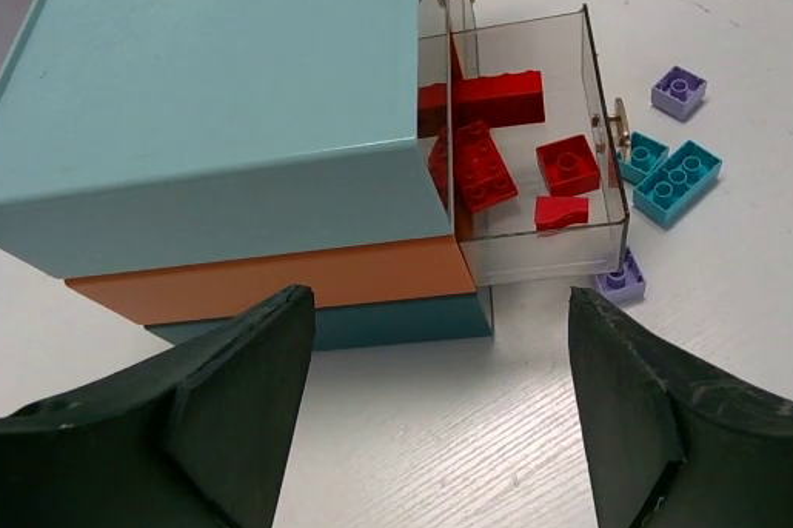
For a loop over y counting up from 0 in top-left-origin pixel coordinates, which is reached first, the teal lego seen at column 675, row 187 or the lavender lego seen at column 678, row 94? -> the lavender lego
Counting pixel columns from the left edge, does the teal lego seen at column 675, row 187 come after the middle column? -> yes
